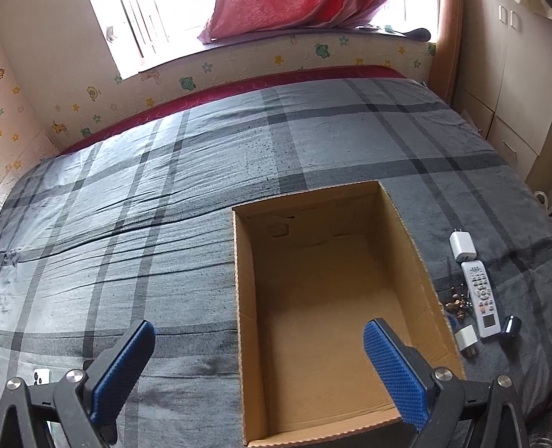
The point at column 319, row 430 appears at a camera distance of 20 cm.
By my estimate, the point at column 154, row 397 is 28 cm from the camera.
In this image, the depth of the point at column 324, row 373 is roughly 29 cm.
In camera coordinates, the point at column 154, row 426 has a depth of 24 cm.
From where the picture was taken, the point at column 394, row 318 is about 32 cm away.
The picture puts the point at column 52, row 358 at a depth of 31 cm.
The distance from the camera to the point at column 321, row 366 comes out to 30 cm.
